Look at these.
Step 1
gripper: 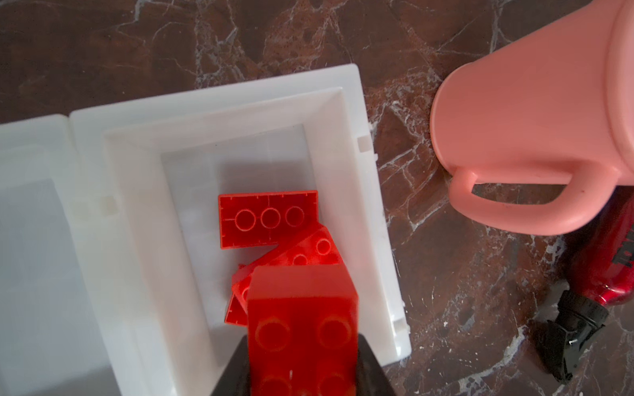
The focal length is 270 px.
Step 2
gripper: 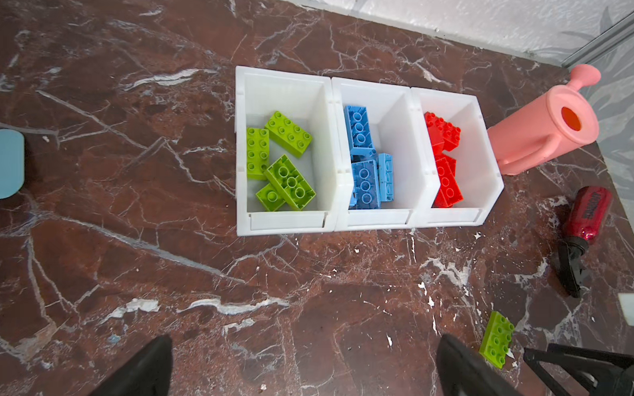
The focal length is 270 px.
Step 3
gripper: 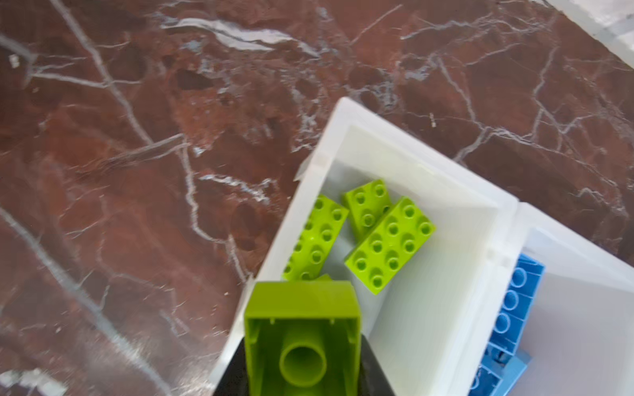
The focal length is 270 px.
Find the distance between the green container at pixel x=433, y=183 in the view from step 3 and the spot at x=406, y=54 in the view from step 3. Roughly 12.7 cm.
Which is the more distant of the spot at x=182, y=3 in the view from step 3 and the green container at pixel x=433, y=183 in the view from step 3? The farther one is the spot at x=182, y=3 in the view from step 3.
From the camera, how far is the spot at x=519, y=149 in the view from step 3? Roughly 25.9 cm from the viewpoint.
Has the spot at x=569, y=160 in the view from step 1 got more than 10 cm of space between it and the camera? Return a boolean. true
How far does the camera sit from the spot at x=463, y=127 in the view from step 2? I'd estimate 43.2 cm.
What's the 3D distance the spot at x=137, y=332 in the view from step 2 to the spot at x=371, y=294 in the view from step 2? My estimate is 27.8 cm.
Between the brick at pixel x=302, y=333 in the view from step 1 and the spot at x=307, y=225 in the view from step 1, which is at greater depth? The spot at x=307, y=225 in the view from step 1 is more distant.
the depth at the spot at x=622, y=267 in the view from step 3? I'd estimate 17.7 cm.
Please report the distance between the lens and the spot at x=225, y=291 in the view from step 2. 31.0 cm from the camera.
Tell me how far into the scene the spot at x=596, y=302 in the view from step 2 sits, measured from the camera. Roughly 49.0 cm from the viewpoint.
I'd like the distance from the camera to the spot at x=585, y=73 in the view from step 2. It's roughly 46.9 cm from the lens.
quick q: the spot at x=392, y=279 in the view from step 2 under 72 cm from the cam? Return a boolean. true
